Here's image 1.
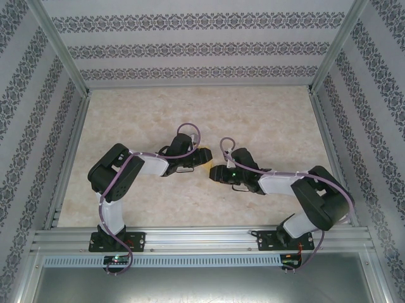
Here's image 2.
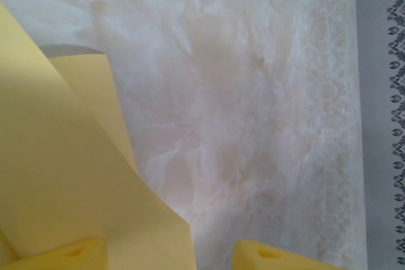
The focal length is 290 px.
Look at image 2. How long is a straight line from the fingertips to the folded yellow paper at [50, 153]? Around 4.9 centimeters.
